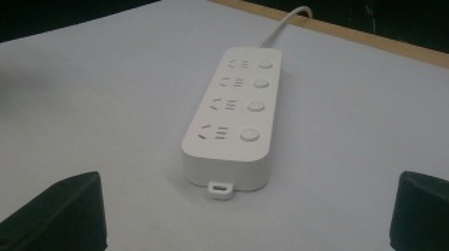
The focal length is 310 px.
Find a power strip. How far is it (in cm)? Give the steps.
Position in the image: (232, 121)
Edges: (194, 117), (273, 126)
Span in the image = √((273 - 194)² + (126 - 117)²) = 80 px
True span ≈ 6.6 cm
Distance from the camera = focal length · true span / span in the image = 310 · 6.6 / 80 = 25.6 cm
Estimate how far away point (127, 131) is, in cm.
30.5
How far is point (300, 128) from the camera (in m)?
0.30
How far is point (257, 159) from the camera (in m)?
0.22
